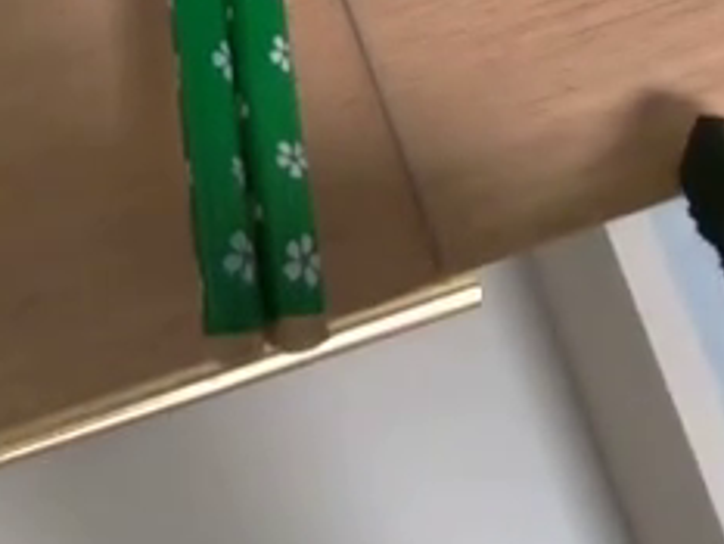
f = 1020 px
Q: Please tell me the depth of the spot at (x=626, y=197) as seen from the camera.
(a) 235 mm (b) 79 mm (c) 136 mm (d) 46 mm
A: c
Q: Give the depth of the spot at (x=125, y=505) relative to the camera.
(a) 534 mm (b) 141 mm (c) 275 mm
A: a
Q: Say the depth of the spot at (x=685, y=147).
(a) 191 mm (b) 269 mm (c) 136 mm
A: c
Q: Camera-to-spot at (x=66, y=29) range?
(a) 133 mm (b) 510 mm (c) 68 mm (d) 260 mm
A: a
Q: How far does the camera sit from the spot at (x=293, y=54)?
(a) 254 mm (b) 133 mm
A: b
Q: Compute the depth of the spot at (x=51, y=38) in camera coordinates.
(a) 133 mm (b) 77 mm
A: a
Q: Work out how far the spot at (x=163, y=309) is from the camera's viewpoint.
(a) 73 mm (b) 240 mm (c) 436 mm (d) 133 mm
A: d
